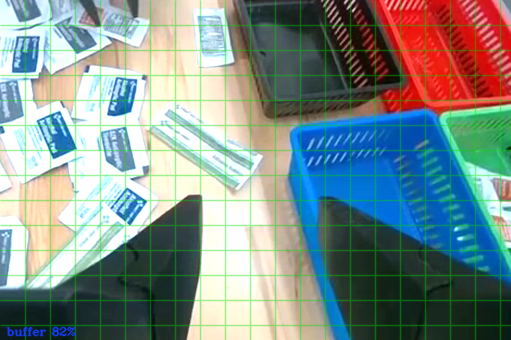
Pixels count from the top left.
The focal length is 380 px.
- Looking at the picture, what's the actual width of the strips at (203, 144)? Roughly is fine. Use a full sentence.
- Edge to edge, the strips at (203, 144) span 3 cm.
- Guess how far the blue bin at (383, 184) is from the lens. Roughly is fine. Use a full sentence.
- The blue bin at (383, 184) has a depth from the camera of 31 cm.
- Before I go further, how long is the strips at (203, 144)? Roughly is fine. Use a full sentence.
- The object referred to as the strips at (203, 144) is roughly 9 cm long.
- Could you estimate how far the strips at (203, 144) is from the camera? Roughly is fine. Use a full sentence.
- The camera's distance to the strips at (203, 144) comes out to 30 cm.
